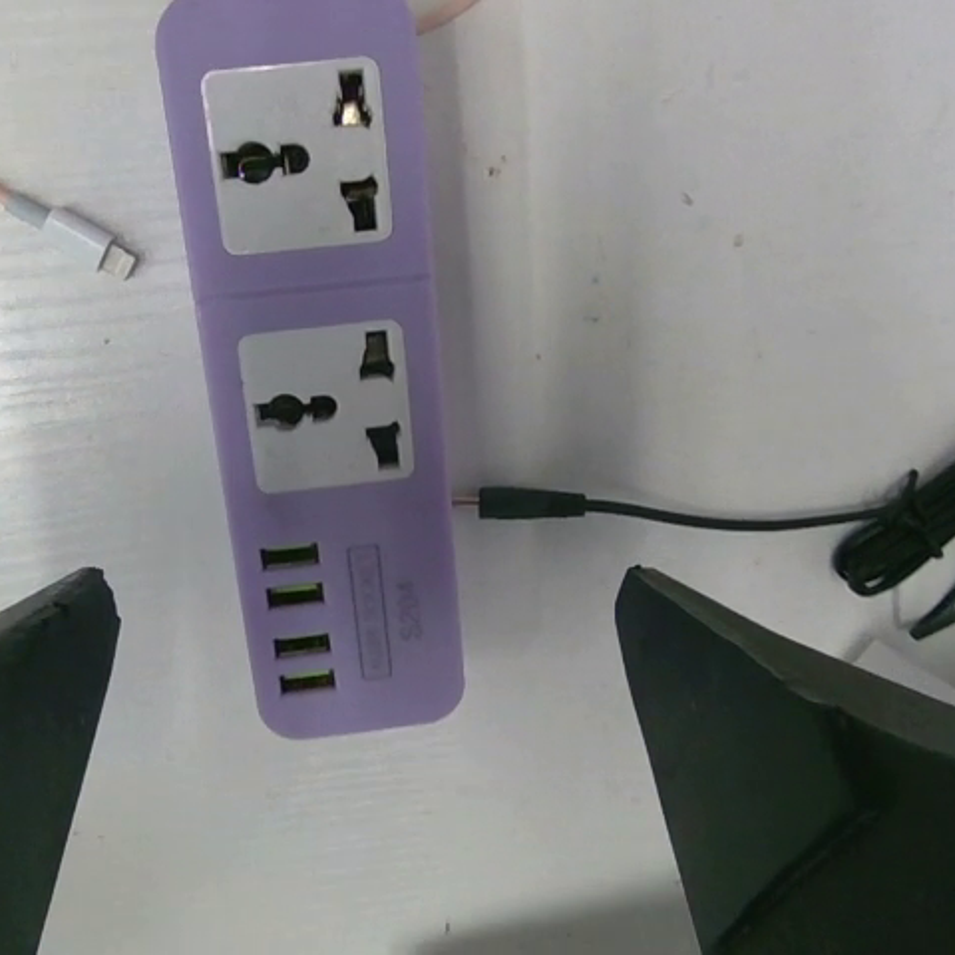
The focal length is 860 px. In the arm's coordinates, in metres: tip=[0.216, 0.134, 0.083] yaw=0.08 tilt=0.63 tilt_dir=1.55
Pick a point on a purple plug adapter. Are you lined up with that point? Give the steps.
Purple plug adapter: at (291, 74)
Where the gripper would land, going straight down: (359, 527)
Gap right in the picture: about -0.011 m
Gap up in the picture: about 0.088 m
Picture right, in the arm's axes = (cos(yaw), sin(yaw)) = (cos(0.08), sin(0.08)) = (0.997, 0.080)
Picture up, in the arm's axes = (-sin(yaw), cos(yaw)) = (-0.080, 0.997)
Move = gap right * picture right + gap up * picture up = -0.011 * (0.997, 0.080) + 0.088 * (-0.080, 0.997) = (-0.018, 0.087) m
Goal = tip + move = (0.216, 0.134) + (-0.018, 0.087) = (0.198, 0.221) m
Distance to move = sqrt((-0.018)^2 + 0.087^2) = 0.089 m
Lined up (within 0.02 m)? 0.089 >= 0.02, so no
